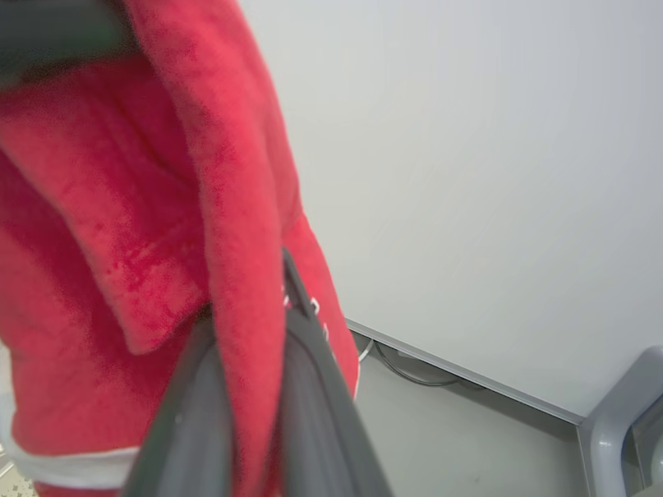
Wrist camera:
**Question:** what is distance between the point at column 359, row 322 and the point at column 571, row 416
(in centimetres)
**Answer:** 33.0 cm

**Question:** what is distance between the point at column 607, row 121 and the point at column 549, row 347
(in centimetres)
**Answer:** 30.4 cm

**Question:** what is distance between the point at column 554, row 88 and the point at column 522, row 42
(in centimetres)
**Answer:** 5.9 cm

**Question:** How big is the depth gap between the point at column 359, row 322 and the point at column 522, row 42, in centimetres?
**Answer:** 25.4 cm

